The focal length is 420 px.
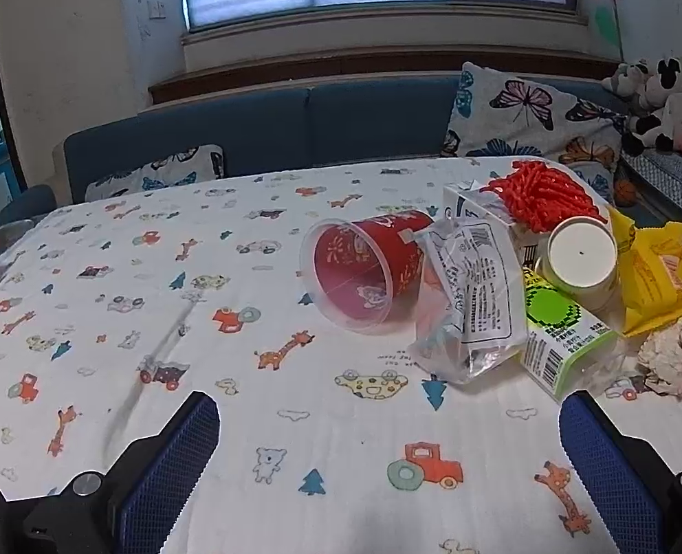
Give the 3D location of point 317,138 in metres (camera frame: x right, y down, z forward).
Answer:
(-0.083, -0.461, 1.363)

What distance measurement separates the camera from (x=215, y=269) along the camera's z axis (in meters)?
0.454

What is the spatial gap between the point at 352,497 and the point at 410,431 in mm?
58

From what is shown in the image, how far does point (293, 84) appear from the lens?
1427mm

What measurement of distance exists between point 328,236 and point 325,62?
1431 millimetres

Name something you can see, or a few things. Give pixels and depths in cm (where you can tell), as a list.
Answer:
- tipped red plastic cup (362, 265): 33.5 cm
- clear wrapper (465, 304)
- crumpled paper ball (679, 352): 22.2 cm
- table (179, 290): 42.7 cm
- white paper cup (583, 255): 26.2 cm
- green-labelled bottle (559, 335): 24.7 cm

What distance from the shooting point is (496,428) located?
0.245m

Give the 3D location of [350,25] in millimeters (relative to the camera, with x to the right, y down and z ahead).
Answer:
(21, -1198, 1771)

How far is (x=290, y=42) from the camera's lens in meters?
1.830

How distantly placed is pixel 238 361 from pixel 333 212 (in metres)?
0.270

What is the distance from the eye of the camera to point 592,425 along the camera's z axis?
3.27 inches

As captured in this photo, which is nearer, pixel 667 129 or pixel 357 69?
pixel 667 129

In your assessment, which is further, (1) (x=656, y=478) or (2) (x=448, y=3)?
(2) (x=448, y=3)

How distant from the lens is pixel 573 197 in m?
0.299

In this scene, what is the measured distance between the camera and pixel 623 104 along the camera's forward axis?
46.39 inches

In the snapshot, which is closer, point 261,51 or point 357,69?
point 357,69

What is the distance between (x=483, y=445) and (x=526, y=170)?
214mm

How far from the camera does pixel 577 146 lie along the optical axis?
1.137m
